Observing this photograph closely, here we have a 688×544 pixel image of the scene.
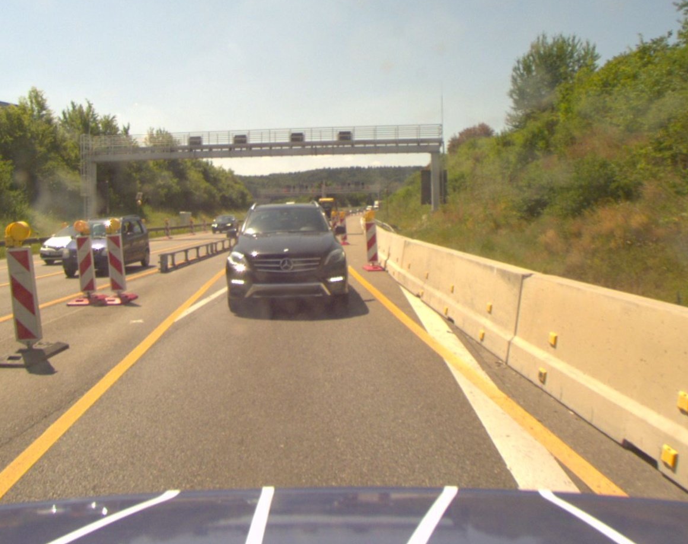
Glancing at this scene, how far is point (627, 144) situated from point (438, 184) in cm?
2025

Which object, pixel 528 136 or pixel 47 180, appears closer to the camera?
pixel 528 136

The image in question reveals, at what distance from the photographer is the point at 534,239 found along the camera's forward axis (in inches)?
632

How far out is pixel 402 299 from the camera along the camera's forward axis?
10.2 meters

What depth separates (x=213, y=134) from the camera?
38.8 m

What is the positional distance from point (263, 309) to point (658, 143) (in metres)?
11.1

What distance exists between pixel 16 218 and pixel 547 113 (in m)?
35.1

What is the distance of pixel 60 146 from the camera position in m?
43.2

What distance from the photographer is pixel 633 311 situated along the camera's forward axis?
28.4ft

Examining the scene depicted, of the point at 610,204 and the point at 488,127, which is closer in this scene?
the point at 610,204

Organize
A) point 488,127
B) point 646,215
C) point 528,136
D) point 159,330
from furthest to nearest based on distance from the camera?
point 488,127, point 528,136, point 646,215, point 159,330

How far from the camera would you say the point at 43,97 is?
149 feet

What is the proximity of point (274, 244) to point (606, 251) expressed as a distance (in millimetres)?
7682

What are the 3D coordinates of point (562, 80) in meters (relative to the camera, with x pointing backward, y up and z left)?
(-40.07, 13.82, -15.17)

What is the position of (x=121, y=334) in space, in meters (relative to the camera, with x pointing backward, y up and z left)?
(-7.53, -0.90, 3.27)

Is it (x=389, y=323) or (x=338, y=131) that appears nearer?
(x=389, y=323)

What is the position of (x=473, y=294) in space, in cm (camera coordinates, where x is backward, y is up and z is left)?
(-692, -24, -149)

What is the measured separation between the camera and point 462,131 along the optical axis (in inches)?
3204

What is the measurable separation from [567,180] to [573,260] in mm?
3673

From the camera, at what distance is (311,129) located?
3849 centimetres

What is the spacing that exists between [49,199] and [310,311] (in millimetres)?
37201

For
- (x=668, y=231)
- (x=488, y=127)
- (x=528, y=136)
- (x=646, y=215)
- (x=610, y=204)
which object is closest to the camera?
(x=668, y=231)

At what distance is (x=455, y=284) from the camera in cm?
764
